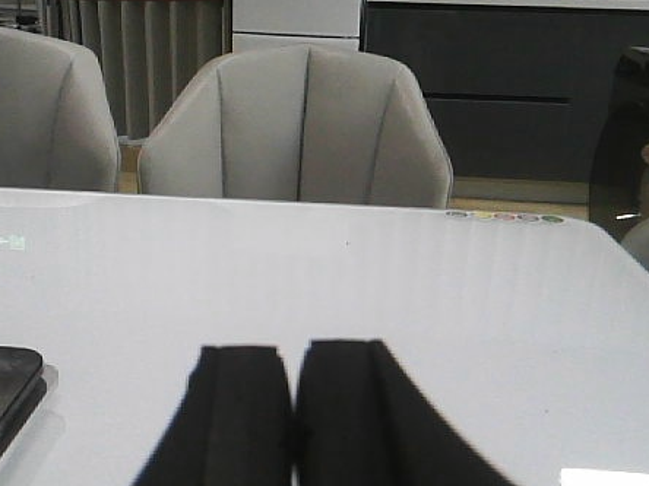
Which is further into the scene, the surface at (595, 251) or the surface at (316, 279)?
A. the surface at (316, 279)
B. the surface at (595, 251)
B.
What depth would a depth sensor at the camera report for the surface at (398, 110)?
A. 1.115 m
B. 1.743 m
A.
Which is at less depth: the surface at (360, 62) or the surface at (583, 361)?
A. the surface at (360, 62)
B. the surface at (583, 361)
B.
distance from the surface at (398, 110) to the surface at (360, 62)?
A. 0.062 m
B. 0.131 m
B.
